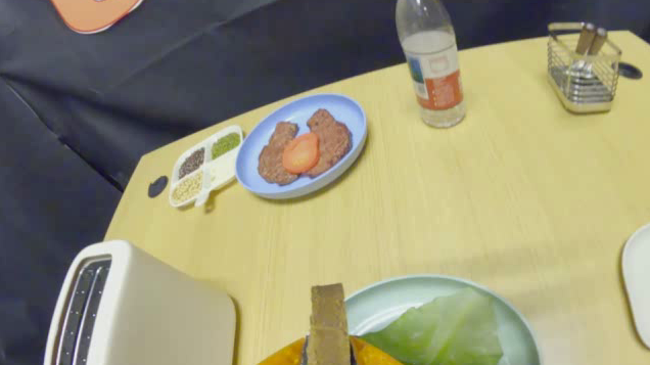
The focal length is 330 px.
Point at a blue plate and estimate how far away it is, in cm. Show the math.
Location: (345, 110)
Opposite edges: (238, 178), (365, 115)
Size in pixels = √((365 - 238)² + (178 - 115)²) = 142 px
Real size ≈ 21.0 cm
Distance from the camera = focal length · real size / size in pixels = 330 · 21.0 / 142 = 48.8 cm
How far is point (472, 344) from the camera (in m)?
0.218
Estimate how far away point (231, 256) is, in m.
0.403
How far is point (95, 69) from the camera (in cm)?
58.0
